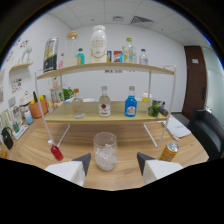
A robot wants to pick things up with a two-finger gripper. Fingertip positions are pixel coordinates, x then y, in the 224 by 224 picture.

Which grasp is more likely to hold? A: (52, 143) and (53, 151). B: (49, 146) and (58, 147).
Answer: B

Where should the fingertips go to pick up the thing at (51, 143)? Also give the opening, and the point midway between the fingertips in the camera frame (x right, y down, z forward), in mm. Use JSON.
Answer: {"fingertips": [[48, 146], [58, 148]], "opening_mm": 49, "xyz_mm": [-221, 132, 253]}

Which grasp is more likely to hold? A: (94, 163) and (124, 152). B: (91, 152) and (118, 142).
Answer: B

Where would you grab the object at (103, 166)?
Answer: [[90, 147], [119, 145]]

